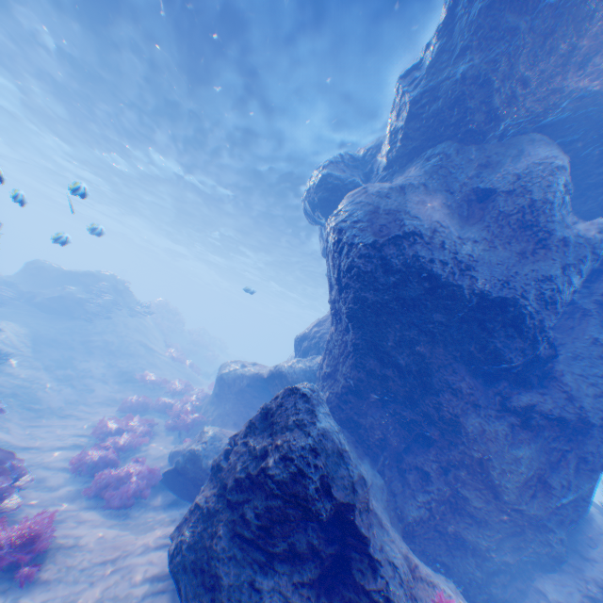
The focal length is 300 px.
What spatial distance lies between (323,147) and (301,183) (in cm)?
341

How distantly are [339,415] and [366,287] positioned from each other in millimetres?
3504

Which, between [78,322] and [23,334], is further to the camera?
[78,322]

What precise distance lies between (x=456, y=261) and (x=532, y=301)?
1.64 m

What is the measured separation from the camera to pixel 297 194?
17688 millimetres

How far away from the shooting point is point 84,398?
46.0 feet

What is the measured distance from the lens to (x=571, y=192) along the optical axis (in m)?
7.68

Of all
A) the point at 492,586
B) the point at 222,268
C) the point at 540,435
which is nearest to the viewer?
the point at 540,435

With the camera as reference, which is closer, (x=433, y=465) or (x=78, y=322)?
(x=433, y=465)

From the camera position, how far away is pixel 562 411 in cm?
593

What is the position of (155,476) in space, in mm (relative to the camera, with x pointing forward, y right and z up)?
(8922, -4308, -5172)

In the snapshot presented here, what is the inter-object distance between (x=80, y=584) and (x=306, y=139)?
1470 centimetres

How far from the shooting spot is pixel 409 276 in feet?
20.6

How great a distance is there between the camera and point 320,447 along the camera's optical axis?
14.5 feet

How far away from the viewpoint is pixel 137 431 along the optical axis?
1160 cm

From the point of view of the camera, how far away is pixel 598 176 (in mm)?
7145

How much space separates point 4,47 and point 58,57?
3.66 m

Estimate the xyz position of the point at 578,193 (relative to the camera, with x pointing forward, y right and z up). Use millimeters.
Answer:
(7551, 6925, 2702)

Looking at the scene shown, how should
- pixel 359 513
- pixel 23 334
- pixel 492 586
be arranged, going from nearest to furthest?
pixel 359 513 < pixel 492 586 < pixel 23 334

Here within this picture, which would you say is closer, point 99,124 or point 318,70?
point 318,70

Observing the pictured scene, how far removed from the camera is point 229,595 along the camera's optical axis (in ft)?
13.4

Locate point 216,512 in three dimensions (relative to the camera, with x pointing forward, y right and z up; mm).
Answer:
(4906, -1388, -3427)

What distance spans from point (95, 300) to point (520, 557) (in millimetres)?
23777
